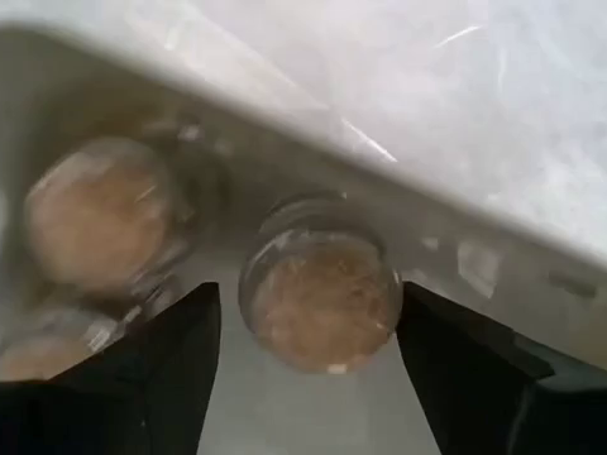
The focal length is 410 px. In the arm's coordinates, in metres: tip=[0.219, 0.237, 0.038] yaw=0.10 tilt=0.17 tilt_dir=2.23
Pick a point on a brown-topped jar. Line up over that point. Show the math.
Brown-topped jar: at (319, 293)
Spot straight below the gripper: (311, 299)
Error right in the image ~ 0.001 m
Error up in the image ~ 0.008 m
Image right, in the arm's axes = (cos(yaw), sin(yaw)) = (cos(0.10), sin(0.10)) = (0.995, 0.100)
Image up, in the arm's axes = (-sin(yaw), cos(yaw)) = (-0.100, 0.995)
Move = error right * image right + error up * image up = 0.001 * (0.995, 0.100) + 0.008 * (-0.100, 0.995) = (0.000, 0.008) m
Target = tip + move = (0.219, 0.237) + (0.000, 0.008) = (0.219, 0.245) m
Length of the move = sqrt(0.000**2 + 0.008**2) = 0.008 m
Already lined up (within 0.02 m)? 0.008 < 0.02, so yes
